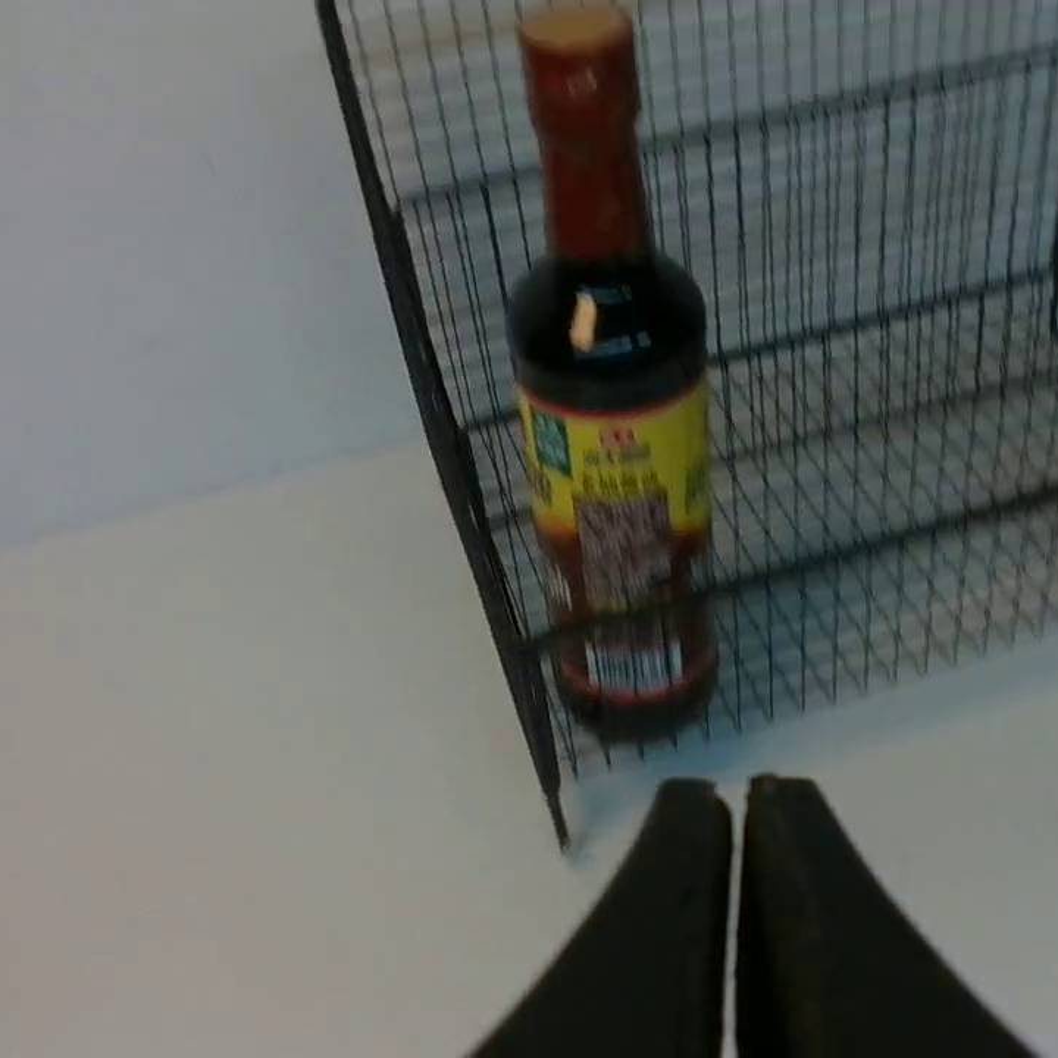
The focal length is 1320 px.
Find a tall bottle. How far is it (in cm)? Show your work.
Position in the image: (607, 332)
Opposite edges: (516, 377), (704, 369)
Apparent span = √((704 − 516)² + (377 − 369)²) = 188 px
Physical span ≈ 5.9 cm
Depth = focal length × physical span / apparent span = 1320 × 5.9 / 188 = 41.4 cm
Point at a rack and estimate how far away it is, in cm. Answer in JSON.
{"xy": [941, 163], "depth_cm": 73.9}
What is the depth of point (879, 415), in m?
0.698
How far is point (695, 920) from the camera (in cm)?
8.9
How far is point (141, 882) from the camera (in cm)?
50.8
